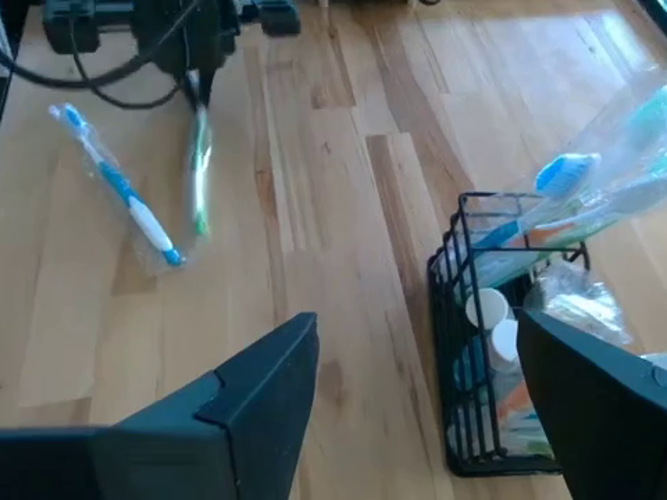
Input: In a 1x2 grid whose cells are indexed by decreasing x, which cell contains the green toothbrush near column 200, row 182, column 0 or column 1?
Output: column 1
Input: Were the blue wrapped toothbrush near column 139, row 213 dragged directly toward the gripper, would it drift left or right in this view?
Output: right
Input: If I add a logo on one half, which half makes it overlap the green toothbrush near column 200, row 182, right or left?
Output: left
